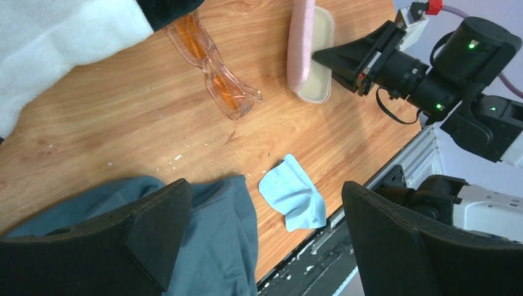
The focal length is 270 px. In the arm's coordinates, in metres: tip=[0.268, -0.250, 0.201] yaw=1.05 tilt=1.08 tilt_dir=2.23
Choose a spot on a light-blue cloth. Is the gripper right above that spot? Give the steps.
Light-blue cloth: at (287, 189)
Where the gripper would land: (169, 175)
Gap right in the picture ≈ 0.178 m
Gap up in the picture ≈ -0.020 m
Picture right, in the arm's axes = (cos(yaw), sin(yaw)) = (cos(1.05), sin(1.05)) = (0.498, 0.867)
Picture up, in the arm's axes = (-sin(yaw), cos(yaw)) = (-0.867, 0.498)
Move = gap right × picture right + gap up × picture up = 0.178 × (0.498, 0.867) + (-0.020) × (-0.867, 0.498) = (0.106, 0.144) m
New position = tip + move = (0.268, -0.250) + (0.106, 0.144) = (0.374, -0.106) m
Length of the move = √(0.106² + 0.144²) = 0.179 m
Lined up (within 0.02 m)? 0.179 ≥ 0.02, so no
